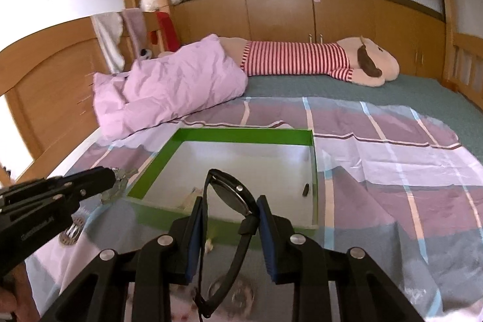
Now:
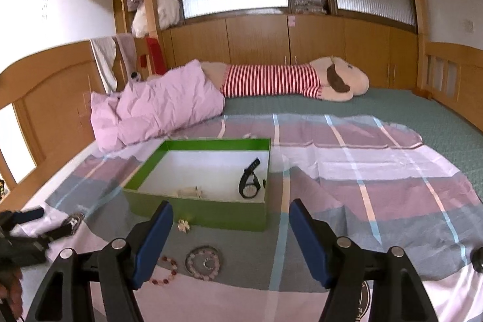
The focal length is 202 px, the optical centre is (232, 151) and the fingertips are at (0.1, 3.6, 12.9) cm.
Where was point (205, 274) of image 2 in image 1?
[235, 312]
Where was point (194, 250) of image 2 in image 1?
[218, 279]
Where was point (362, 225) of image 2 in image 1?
[412, 244]
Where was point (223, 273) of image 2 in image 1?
[258, 310]
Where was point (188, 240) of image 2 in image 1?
[211, 265]
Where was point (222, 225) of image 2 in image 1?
[256, 247]
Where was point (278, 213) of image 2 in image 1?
[323, 229]
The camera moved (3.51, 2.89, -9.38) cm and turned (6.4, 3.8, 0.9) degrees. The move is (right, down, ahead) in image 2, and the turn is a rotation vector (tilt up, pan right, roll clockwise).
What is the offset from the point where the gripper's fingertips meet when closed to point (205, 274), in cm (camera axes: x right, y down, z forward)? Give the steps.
Same point in image 1: (235, 312)
Lens distortion: too large to triangulate
Estimated depth ≈ 25.9 cm
Right of the camera ≈ -4.1 cm
Down from the camera ≈ 18.5 cm
From the fingertips = (right, down, depth) - fingertips = (-4.1, 18.5, 25.9) - (0.1, 3.6, 12.9) = (-4.2, 14.9, 13.0) cm
Would the fingertips close on that exact spot? no
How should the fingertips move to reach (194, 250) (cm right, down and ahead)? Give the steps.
Same point in image 1: (218, 279)
Lens distortion: too large to triangulate
Estimated depth ≈ 29.9 cm
Right of the camera ≈ -6.4 cm
Down from the camera ≈ 16.4 cm
From the fingertips = (right, down, depth) - fingertips = (-6.4, 16.4, 29.9) - (0.1, 3.6, 12.9) = (-6.5, 12.8, 17.0) cm
Would the fingertips close on that exact spot? no
